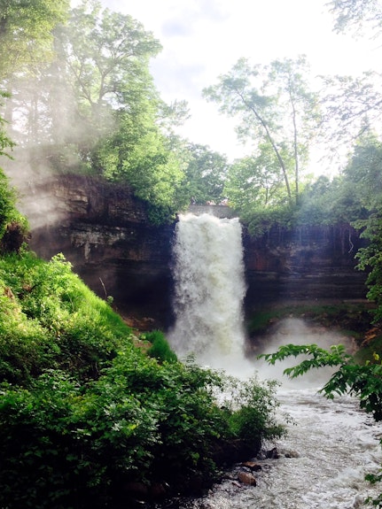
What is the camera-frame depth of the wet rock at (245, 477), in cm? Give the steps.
Edges: (237, 476), (256, 480)
True size across the view: about 35.3 cm
Size in pixels = sqrt((256 - 237)^2 + (480 - 476)^2) = 19 px
Focal length: about 380 px
Distance from the camera = focal length * true size / size in pixels = 380 * 35.3 / 19 = 706.0 cm
